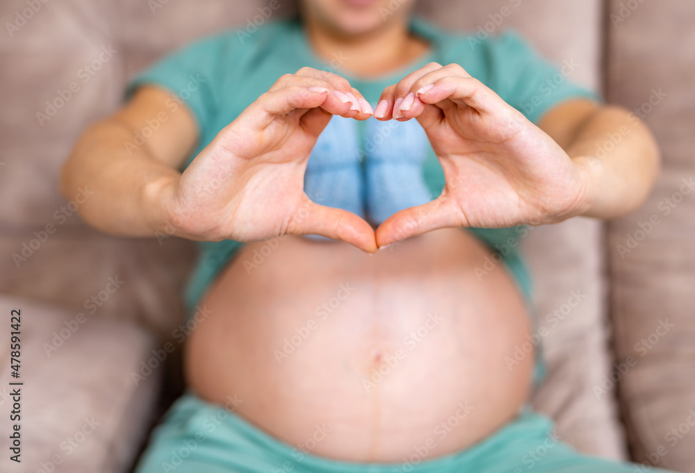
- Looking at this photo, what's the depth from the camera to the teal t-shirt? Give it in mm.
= 779
